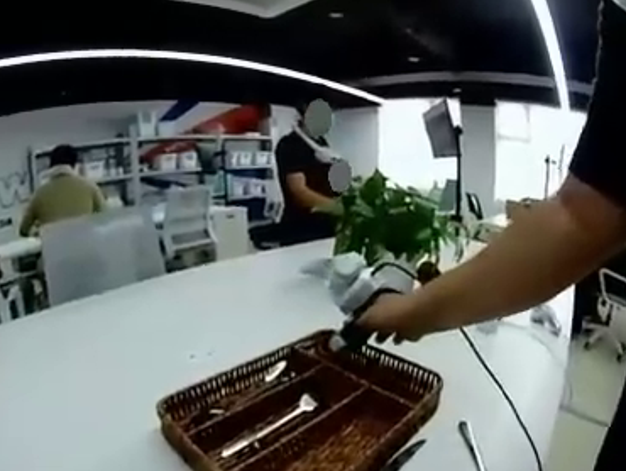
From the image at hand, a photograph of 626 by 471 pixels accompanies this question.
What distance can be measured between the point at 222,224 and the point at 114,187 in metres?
2.720

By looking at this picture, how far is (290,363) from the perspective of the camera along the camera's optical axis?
567mm

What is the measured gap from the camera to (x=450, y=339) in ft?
2.371

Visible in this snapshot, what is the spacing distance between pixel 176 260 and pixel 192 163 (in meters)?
2.683

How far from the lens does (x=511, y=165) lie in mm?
4903

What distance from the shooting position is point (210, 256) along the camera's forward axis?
10.874 feet

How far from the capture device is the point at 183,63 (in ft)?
16.529

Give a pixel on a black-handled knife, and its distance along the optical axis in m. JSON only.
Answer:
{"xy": [401, 456], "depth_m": 0.382}

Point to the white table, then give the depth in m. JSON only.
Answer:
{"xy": [80, 444], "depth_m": 0.350}

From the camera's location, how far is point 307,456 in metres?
0.376

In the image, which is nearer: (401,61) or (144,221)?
(144,221)

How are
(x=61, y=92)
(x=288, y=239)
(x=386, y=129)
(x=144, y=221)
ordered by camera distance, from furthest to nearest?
(x=386, y=129) → (x=61, y=92) → (x=288, y=239) → (x=144, y=221)

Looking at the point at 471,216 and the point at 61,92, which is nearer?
the point at 471,216

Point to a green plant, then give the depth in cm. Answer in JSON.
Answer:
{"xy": [400, 217], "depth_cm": 88.7}

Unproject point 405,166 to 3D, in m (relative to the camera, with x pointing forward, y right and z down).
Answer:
(5.907, 1.568, -1.209)

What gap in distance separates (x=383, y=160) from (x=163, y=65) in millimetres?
3924

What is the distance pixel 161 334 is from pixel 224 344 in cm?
16.1

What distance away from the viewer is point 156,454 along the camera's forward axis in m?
0.359

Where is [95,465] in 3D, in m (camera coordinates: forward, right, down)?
(0.320, -0.273, 0.279)

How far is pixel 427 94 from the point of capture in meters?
5.650
